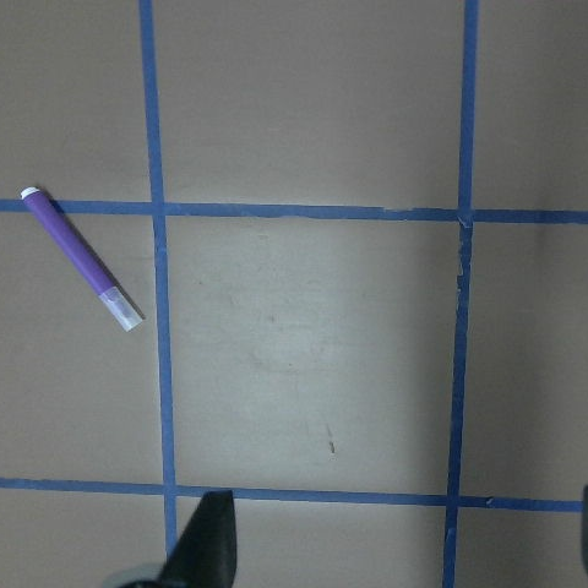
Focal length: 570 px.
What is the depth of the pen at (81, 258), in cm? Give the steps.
True size ≈ 13.3 cm
Edge pixels: (26, 188), (134, 325)
Size in pixels = √((134 - 26)² + (325 - 188)²) = 174 px
Depth = focal length · true size / size in pixels = 570 · 13.3 / 174 = 43.6 cm
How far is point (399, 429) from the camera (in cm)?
47.4
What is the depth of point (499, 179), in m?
0.436
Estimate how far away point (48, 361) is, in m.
0.474
